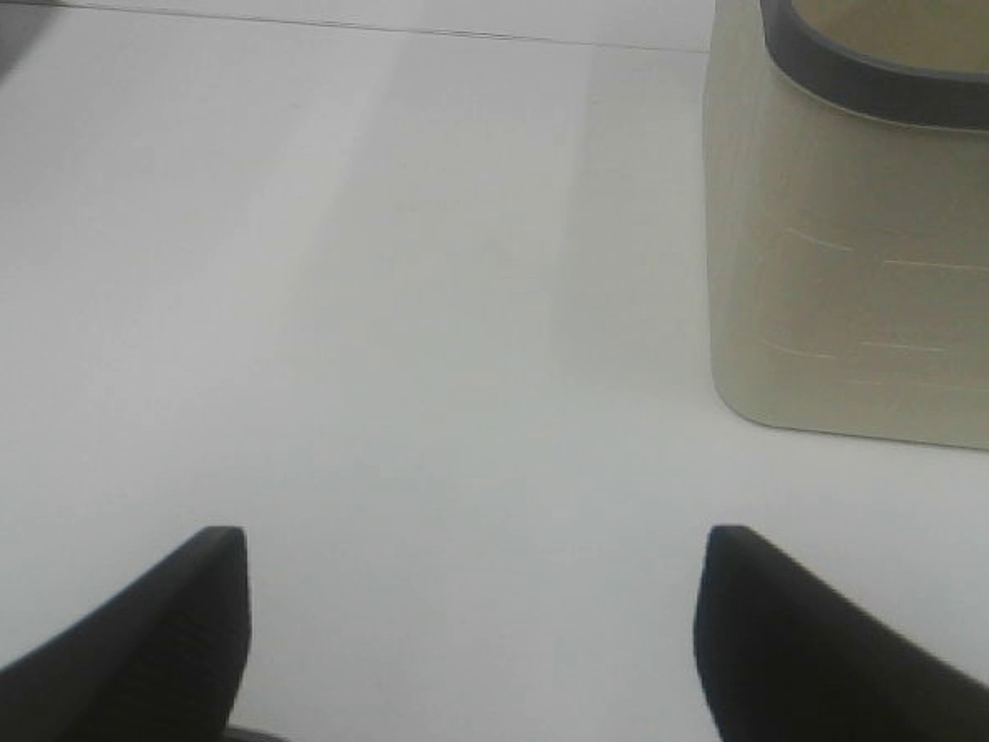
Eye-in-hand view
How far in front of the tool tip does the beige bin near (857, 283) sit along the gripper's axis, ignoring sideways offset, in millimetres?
About 226 millimetres along the axis.
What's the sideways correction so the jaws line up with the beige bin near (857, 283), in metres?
Around 0.161 metres right.
